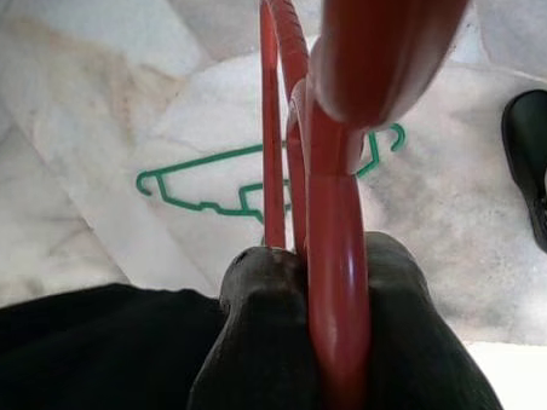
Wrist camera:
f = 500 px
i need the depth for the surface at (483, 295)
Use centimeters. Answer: about 61.8 cm
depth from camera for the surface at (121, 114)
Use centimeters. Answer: about 73.8 cm
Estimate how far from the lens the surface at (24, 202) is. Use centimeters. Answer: about 84.8 cm
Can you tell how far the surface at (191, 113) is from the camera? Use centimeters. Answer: about 69.5 cm
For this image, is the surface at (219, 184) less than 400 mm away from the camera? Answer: no
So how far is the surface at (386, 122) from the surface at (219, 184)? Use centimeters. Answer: about 64.4 cm
